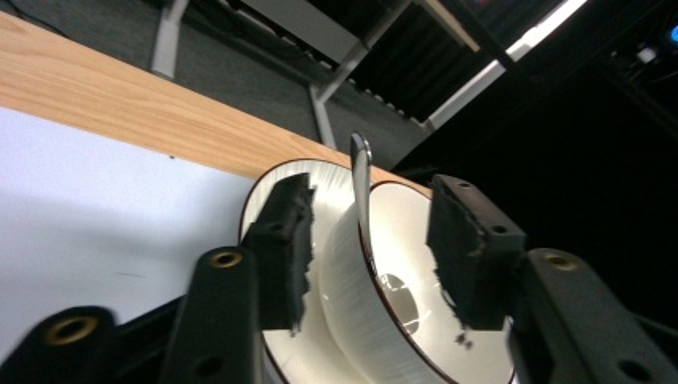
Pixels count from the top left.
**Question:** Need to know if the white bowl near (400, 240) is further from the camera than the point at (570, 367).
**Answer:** yes

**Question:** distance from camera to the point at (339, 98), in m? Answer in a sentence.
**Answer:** From the lens, the point at (339, 98) is about 2.117m away.

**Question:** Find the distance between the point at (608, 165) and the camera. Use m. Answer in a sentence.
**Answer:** The range from the camera to the point at (608, 165) is 1.131m.

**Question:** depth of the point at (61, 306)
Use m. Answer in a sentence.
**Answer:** In camera coordinates, the point at (61, 306) has a depth of 0.125m.

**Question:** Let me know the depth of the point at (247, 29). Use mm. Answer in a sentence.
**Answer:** The point at (247, 29) appears at a camera distance of 1825mm.

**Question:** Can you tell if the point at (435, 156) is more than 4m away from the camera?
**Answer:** no

